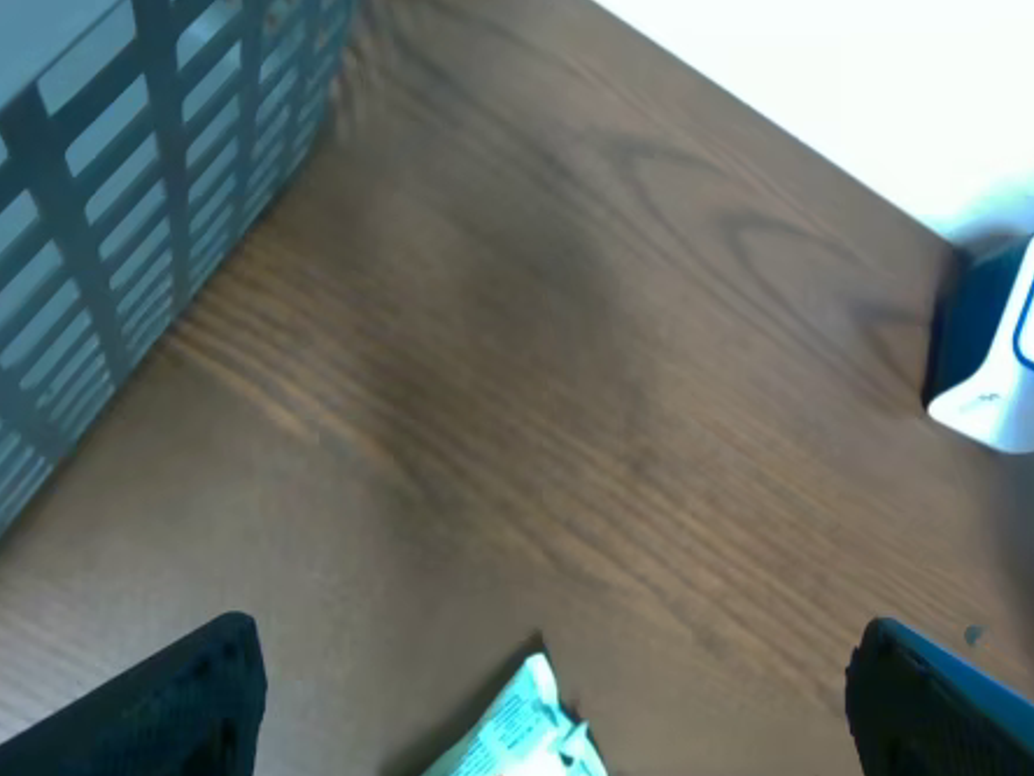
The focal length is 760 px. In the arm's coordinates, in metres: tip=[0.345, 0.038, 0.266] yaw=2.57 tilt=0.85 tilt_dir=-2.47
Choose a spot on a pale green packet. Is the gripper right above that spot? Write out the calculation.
Pale green packet: pixel (525, 765)
Where the gripper would land: (328, 652)
Gap right in the picture ≈ 0.085 m
Gap up in the picture ≈ -0.045 m
Picture right, in the arm's axes = (cos(yaw), sin(yaw)) = (cos(2.57), sin(2.57)) = (-0.841, 0.541)
Picture up, in the arm's axes = (-sin(yaw), cos(yaw)) = (-0.541, -0.841)
Move = gap right * picture right + gap up * picture up = 0.085 * (-0.841, 0.541) + (-0.045) * (-0.541, -0.841) = (-0.047, 0.084) m
Goal = tip + move = (0.345, 0.038) + (-0.047, 0.084) = (0.298, 0.122) m
Distance to move = sqrt((-0.047)^2 + 0.084^2) = 0.096 m
Lined up (within 0.02 m)? 0.096 >= 0.02, so no
